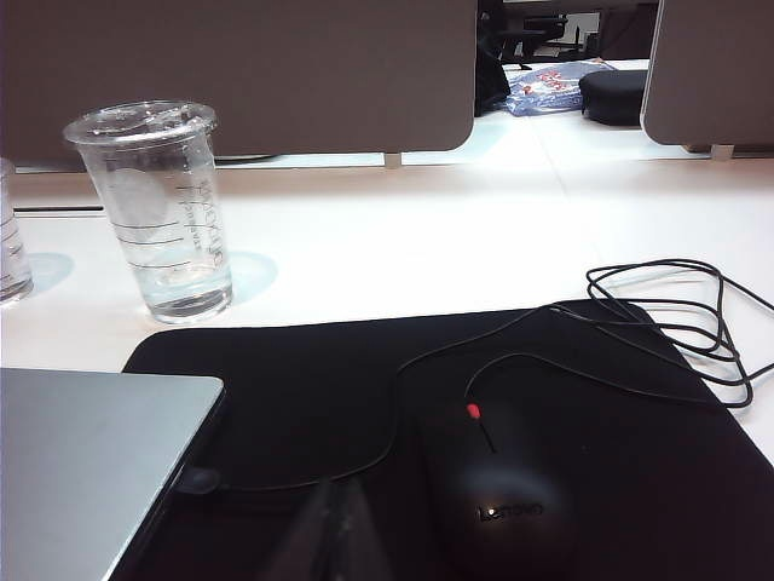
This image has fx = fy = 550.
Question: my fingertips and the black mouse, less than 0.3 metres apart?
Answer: Yes.

